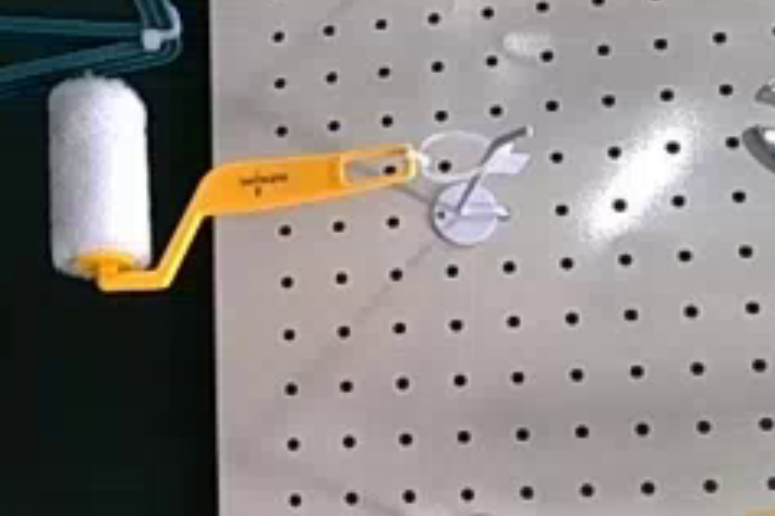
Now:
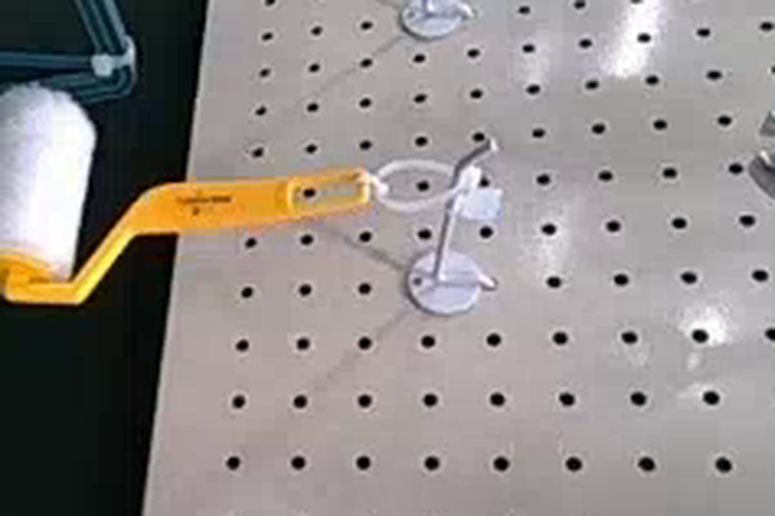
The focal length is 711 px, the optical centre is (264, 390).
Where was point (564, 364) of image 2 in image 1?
[569, 286]
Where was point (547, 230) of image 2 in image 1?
[555, 158]
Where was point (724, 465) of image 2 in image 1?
[698, 369]
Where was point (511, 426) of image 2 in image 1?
[525, 345]
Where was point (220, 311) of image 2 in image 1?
[263, 252]
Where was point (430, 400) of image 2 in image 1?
[455, 325]
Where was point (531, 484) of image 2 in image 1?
[542, 394]
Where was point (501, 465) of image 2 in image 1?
[518, 379]
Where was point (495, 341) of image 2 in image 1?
[510, 268]
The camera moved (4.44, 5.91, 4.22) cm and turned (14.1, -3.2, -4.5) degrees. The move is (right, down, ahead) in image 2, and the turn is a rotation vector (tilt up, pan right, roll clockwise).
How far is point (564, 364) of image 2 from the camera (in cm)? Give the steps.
Same point in image 1: (569, 286)
Lens distortion: small
Without the rotation = (569, 286) rotated by (-14.1, 3.2, 4.5) degrees = (617, 488)
Disparity in y = 488 - 364 = 124 px
Pixels from centre = 488 - 390 = 98 px
Depth = (focal length * move down - pixels from centre * move ahead) / disparity = (711 * 5.91 - 98 * 4.22) / 124 = (4202.01 - 413.56) / 124 = 3788.45 / 124 = 30.6 cm
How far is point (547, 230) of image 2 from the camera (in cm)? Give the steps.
Same point in image 1: (555, 158)
Lens distortion: small
Without the rotation = (555, 158) rotated by (-14.1, 3.2, 4.5) degrees = (599, 361)
Disparity in y = 361 - 230 = 131 px
Pixels from centre = 361 - 390 = -29 px
Depth = (focal length * move down - pixels from centre * move ahead) / disparity = (711 * 5.91 - (-29) * 4.22) / 131 = (4202.01 - (-122.38)) / 131 = 4324.39 / 131 = 33.0 cm
